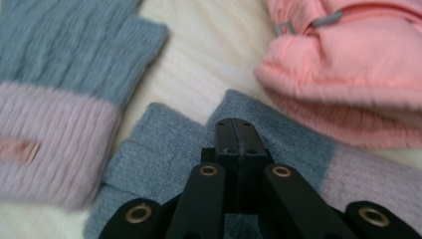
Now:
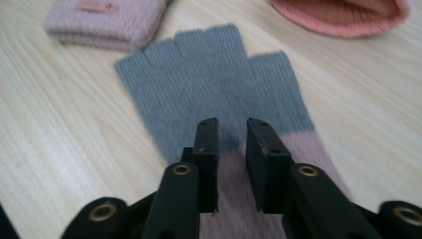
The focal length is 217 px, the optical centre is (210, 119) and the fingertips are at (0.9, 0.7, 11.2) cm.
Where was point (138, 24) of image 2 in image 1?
[73, 177]
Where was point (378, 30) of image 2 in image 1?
[418, 143]
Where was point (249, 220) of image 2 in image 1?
out of view
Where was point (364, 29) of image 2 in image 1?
[398, 139]
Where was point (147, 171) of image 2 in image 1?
out of view
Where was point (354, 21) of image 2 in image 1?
[384, 128]
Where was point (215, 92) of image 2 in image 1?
out of view
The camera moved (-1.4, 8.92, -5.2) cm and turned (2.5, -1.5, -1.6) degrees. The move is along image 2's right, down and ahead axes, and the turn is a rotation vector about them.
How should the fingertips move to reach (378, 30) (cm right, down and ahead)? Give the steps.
Match in image 1: (418, 143)
Lens distortion: small
Corrected for the turn = (418, 143) rotated by (-2.5, 1.5, 1.6) degrees = (430, 159)
Disparity in y = 159 - 30 = 129 px
Pixels from centre = 159 - 119 = 40 px
Depth = (focal length * move down - pixels from centre * move ahead) / disparity = (217 * 8.92 - 40 * (-5.2)) / 129 = (1935.64 - (-208)) / 129 = 2143.64 / 129 = 16.6 cm
Right of the camera ~ 13.0 cm
Down from the camera ~ -6.9 cm
Offset = (right, down, depth) - fingertips = (13.0, -6.9, 16.6) - (0.9, 0.7, 11.2) = (12.1, -7.6, 5.4) cm
If I closed now, would that point be between the fingertips? no
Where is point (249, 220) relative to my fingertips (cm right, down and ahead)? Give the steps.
Match in image 1: out of view, so can't triangulate
Depth by eye ~ 11.9 cm
Right of the camera = (x - centre x) * depth / focal length = (249 - 210) * 11.9 / 217 = 2.1 cm
Down from the camera = (y - centre y) * depth / focal length = (220 - 119) * 11.9 / 217 = 5.5 cm
Offset = (right, down, depth) - fingertips = (2.1, 5.5, 11.9) - (0.9, 0.7, 11.2) = (1.2, 4.8, 0.7) cm
If I closed now, would that point be between the fingertips? no
